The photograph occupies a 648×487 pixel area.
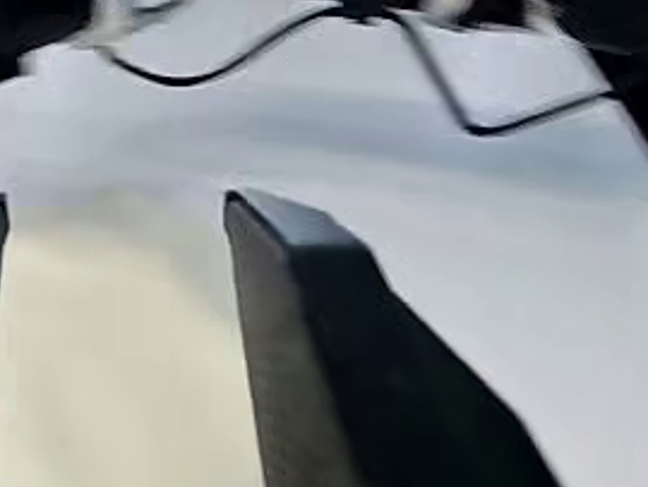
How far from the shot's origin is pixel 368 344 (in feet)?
0.217

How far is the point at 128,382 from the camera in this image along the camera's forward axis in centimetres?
28.1

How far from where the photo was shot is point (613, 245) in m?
0.417

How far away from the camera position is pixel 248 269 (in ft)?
0.305

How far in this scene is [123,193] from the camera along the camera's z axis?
0.405 meters

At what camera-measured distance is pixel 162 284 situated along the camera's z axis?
13.31 inches

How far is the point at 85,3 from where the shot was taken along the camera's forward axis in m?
0.295

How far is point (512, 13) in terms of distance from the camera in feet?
1.101

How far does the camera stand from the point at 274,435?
0.080 metres
